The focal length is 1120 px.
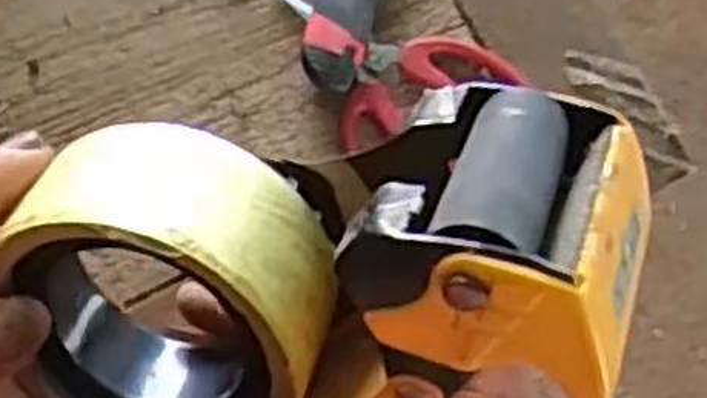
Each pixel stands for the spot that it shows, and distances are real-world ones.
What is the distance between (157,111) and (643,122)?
30.8 cm

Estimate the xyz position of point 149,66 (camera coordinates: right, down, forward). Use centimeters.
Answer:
(-13.0, -8.5, 71.0)

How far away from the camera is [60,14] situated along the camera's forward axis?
70.4 centimetres

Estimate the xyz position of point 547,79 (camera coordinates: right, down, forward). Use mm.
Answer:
(126, -78, 755)

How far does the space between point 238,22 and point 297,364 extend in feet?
1.56

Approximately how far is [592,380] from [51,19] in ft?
1.82

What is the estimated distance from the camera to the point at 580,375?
0.22m

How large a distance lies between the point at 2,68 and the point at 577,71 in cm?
36.9

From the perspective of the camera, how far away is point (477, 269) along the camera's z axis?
21.5 centimetres

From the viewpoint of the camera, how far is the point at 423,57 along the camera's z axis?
0.73 m

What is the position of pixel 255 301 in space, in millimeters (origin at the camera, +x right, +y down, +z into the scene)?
(-23, 24, 261)

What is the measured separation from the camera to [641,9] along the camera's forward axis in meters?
1.55

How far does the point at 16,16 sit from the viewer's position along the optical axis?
698 mm

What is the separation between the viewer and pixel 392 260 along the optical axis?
22.5 centimetres

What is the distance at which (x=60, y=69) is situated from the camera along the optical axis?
699mm

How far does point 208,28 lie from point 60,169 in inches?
17.38

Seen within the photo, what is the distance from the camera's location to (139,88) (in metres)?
0.71

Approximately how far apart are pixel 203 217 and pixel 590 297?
0.11m
